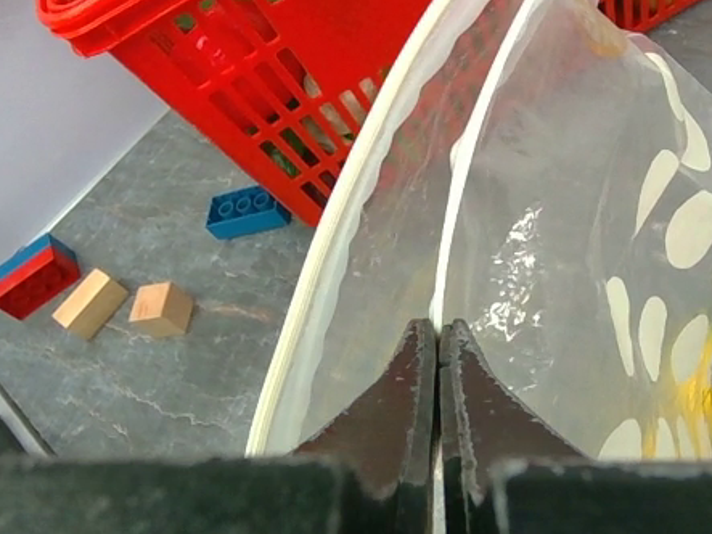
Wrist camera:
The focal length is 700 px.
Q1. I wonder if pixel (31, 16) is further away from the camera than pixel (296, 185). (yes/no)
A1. Yes

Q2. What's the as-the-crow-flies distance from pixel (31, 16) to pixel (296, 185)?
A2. 37.5 cm

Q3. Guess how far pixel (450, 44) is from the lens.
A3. 14.7 cm

